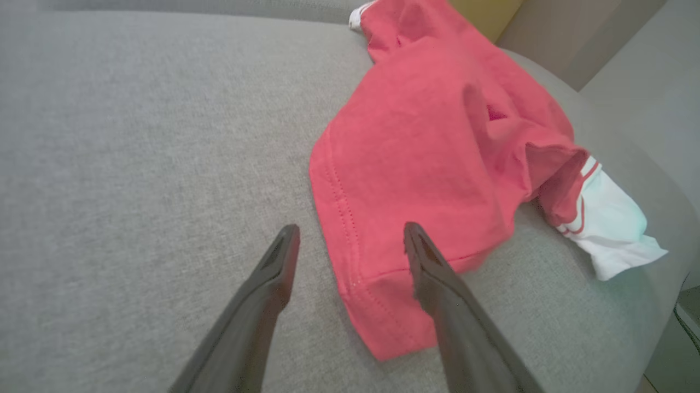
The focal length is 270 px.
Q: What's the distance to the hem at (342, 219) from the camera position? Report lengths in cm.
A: Close to 13.7 centimeters.
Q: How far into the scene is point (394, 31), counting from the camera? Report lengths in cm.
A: I'd estimate 27.3 centimeters.
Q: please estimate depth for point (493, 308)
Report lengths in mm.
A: The camera is 156 millimeters from point (493, 308).
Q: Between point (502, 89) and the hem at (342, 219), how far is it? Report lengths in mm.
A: Estimated: 199 millimeters.
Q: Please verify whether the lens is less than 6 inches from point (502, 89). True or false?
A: false
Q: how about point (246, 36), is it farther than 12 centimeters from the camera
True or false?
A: true
